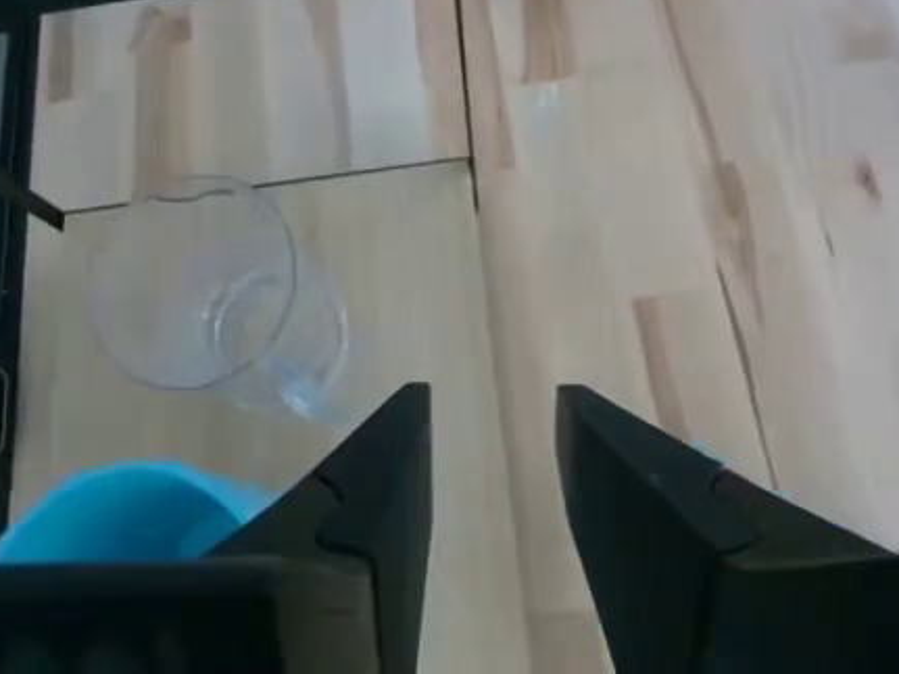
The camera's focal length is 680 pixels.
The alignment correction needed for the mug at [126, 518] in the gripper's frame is 11.7 centimetres left and 9.3 centimetres down.
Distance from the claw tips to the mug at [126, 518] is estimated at 17.4 centimetres.
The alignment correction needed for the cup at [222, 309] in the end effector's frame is 11.1 centimetres left and 5.7 centimetres down.
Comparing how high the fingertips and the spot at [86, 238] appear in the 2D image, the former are lower.
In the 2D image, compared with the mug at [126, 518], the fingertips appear higher.
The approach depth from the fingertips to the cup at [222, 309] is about 18.8 centimetres.
